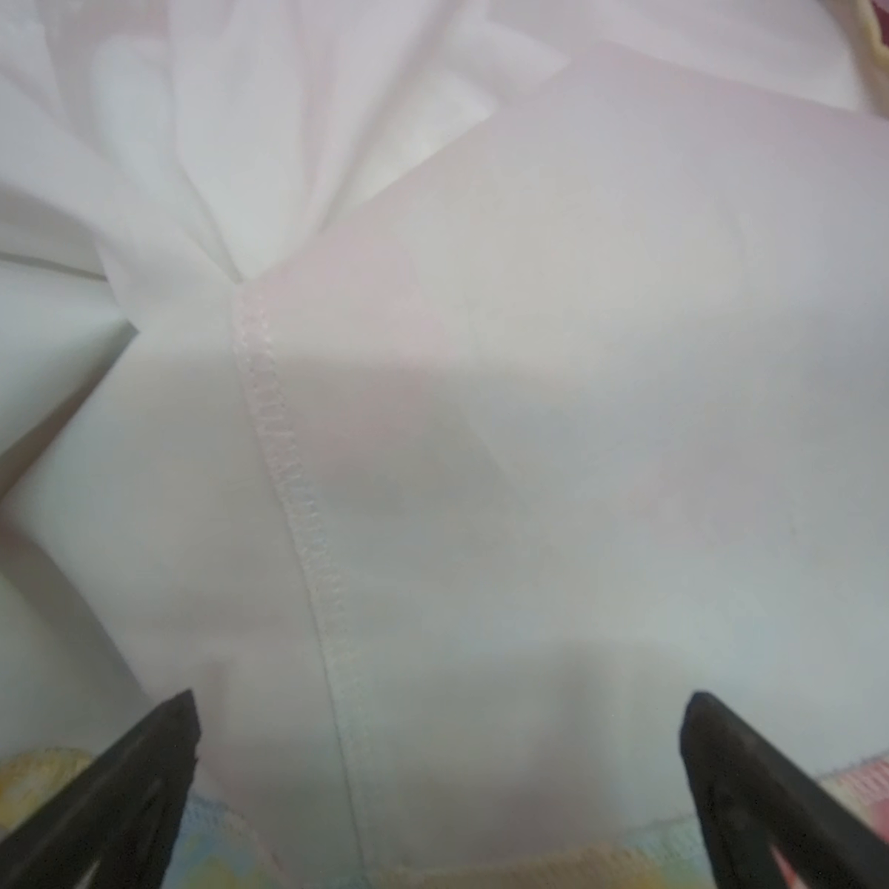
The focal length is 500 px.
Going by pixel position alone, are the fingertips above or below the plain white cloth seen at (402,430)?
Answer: below
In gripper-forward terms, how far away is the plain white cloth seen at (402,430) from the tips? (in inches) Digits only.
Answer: 1.2
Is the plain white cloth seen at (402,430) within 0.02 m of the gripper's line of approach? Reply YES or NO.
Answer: NO
